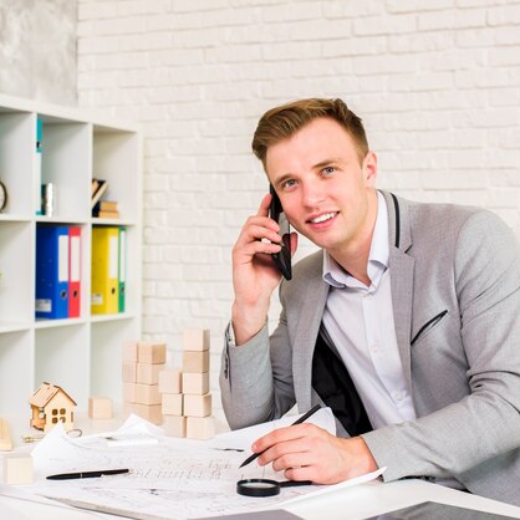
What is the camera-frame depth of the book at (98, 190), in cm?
369.8
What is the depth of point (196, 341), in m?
1.827
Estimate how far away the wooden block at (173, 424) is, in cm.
177.7
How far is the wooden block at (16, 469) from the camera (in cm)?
134.5
